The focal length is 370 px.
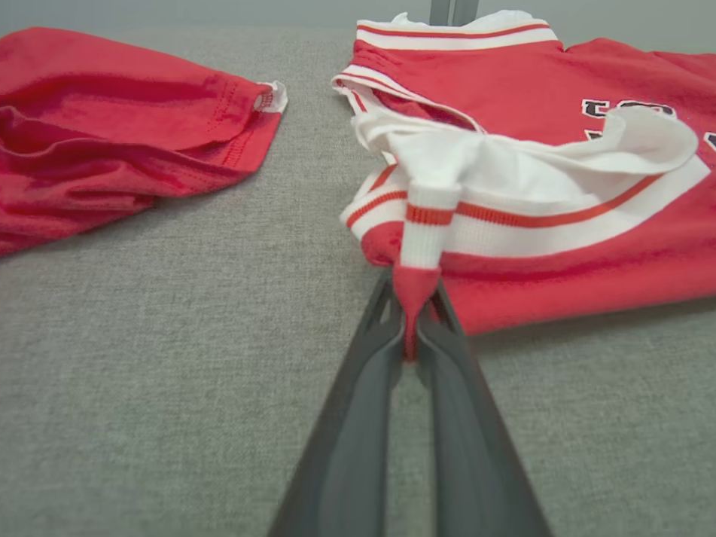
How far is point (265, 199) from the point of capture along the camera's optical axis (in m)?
0.175

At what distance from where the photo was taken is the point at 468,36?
0.266m

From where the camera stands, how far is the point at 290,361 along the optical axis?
132 mm

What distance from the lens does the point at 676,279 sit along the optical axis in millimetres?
132

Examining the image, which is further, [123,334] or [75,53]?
[75,53]

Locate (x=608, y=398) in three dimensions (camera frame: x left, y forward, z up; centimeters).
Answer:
(-8.7, 12.0, -4.6)

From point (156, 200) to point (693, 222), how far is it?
0.240 m

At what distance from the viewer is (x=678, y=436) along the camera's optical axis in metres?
0.112

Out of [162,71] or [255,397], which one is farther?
[162,71]

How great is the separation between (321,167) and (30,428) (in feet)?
0.485

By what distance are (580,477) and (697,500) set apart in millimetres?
39

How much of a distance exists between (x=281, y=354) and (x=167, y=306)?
0.049 metres

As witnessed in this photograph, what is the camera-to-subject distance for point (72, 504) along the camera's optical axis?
113 millimetres

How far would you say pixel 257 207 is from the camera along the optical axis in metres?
0.172

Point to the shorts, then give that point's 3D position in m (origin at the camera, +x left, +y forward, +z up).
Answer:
(66, 133), at (0.111, 0.146, 0.051)

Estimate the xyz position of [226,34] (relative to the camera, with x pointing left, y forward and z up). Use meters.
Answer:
(0.111, 0.313, 0.198)

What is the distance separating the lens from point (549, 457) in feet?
0.367

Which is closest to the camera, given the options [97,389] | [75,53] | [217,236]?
[97,389]
